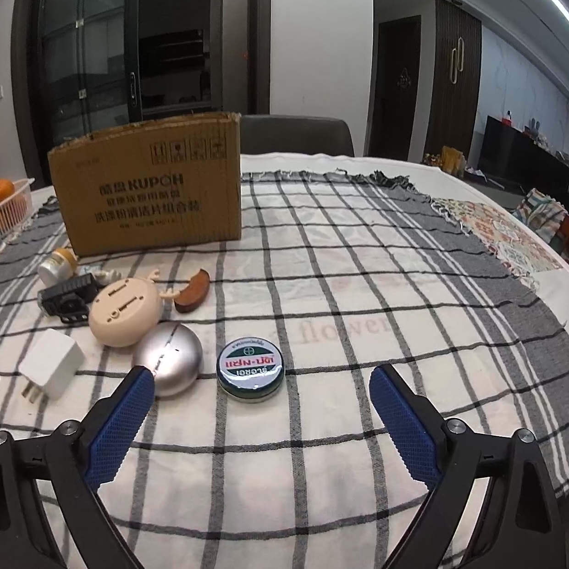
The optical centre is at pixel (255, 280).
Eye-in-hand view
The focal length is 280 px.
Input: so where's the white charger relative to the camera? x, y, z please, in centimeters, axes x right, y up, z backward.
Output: (-16.9, -5.7, -18.0)
